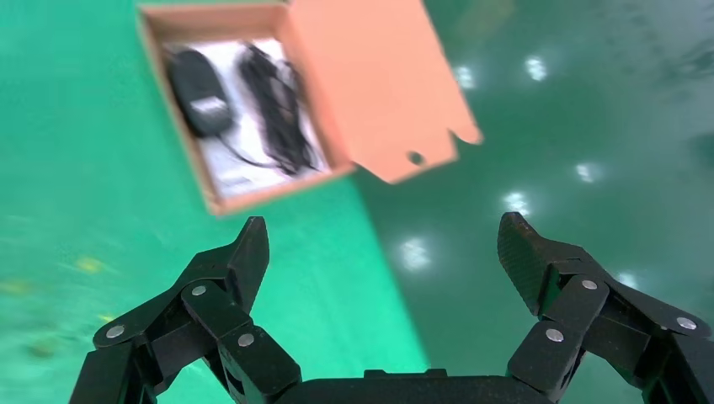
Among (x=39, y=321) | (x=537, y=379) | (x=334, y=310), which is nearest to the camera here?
(x=537, y=379)

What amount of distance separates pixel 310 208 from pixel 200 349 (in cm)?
39.4

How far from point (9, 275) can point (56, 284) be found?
0.117 ft

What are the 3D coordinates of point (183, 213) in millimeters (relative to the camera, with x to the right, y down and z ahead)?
(-199, 8, 416)

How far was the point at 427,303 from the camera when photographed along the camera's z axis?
545 millimetres

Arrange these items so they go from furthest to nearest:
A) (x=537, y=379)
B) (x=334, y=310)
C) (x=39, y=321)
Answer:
(x=334, y=310), (x=39, y=321), (x=537, y=379)

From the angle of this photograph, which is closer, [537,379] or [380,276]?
[537,379]

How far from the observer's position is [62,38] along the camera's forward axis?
1.312 ft

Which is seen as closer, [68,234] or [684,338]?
[684,338]

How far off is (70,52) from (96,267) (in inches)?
9.44

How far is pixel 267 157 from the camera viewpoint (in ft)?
1.562

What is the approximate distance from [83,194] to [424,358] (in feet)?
1.521

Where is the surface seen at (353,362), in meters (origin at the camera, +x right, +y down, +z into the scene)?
(-0.008, 0.200, 0.468)

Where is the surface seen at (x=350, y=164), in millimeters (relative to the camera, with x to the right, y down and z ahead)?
(-12, -56, 497)

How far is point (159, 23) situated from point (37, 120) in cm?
16.7

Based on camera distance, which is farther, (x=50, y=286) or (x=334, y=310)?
(x=334, y=310)

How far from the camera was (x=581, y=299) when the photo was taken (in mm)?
92

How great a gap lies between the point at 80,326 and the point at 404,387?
399 mm

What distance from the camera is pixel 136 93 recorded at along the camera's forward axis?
1.387 feet

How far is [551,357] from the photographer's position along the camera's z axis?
0.246 feet

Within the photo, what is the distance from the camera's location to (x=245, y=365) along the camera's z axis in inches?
2.96

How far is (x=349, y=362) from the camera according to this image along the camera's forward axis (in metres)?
0.465

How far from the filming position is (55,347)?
1.097 feet
